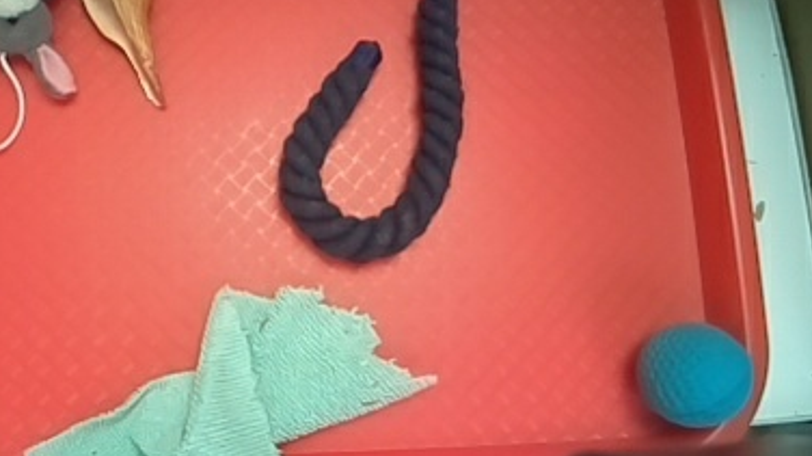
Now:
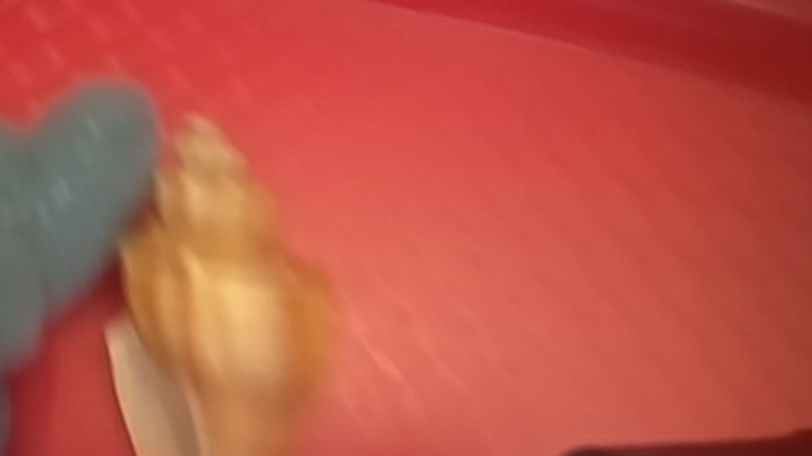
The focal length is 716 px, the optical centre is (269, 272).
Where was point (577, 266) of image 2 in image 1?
out of view
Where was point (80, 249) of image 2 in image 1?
out of view
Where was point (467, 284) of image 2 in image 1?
out of view
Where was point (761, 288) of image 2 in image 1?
out of view
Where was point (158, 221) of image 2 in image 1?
out of view
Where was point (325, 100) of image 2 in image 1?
out of view
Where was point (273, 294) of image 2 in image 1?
out of view
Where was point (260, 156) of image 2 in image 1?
out of view
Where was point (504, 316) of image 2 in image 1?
out of view
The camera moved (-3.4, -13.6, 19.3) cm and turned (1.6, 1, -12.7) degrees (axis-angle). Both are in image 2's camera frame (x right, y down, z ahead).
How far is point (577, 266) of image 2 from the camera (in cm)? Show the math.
Same point in image 1: out of view, so can't triangulate
Depth by eye ≈ 12.5 cm
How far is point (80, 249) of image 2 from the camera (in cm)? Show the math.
Same point in image 1: out of view, so can't triangulate
Depth by eye ≈ 9.2 cm
